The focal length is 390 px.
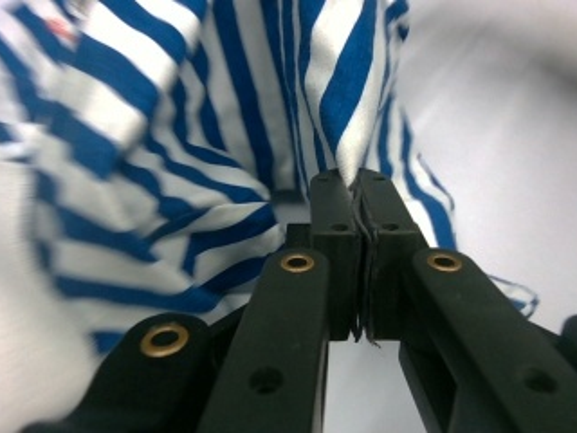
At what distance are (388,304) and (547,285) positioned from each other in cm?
14.5

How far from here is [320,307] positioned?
0.065 metres

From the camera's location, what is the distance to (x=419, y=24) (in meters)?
0.288

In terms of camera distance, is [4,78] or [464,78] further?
[464,78]

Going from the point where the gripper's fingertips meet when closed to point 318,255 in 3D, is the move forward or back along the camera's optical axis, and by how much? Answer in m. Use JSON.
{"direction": "back", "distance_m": 0.030}

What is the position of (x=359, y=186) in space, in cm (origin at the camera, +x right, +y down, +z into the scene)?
(2.0, -0.8, 10.9)

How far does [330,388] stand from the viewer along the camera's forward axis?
14.6 cm

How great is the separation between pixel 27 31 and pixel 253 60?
14.5 cm

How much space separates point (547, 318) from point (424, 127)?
12.2cm

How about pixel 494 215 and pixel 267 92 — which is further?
pixel 494 215

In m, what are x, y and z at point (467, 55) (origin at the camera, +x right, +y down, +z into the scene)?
(0.132, -0.118, 0.276)

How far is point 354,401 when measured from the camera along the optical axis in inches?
5.68

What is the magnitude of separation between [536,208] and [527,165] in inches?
1.27

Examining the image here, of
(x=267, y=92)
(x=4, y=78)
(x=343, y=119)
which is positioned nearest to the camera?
(x=343, y=119)

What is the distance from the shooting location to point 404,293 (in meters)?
0.081

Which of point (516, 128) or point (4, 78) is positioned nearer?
point (4, 78)

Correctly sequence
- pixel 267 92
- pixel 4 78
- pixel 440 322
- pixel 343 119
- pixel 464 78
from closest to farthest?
pixel 440 322 → pixel 343 119 → pixel 267 92 → pixel 4 78 → pixel 464 78

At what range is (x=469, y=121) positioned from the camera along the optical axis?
0.239 m

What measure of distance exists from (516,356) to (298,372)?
0.030 metres

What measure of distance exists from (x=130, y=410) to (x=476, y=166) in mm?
220

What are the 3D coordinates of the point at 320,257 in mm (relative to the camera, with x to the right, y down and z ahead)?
(7, 8, 79)

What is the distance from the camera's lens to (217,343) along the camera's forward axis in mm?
70

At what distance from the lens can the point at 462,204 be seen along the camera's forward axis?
0.203m

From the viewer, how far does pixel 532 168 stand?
0.227 metres

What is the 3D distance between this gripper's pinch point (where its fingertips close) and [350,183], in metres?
0.015

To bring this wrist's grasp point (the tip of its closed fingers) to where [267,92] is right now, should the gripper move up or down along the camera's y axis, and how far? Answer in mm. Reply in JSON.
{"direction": "up", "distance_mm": 55}

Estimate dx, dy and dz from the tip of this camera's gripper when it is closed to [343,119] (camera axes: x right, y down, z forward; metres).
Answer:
(-0.001, -0.032, 0.011)
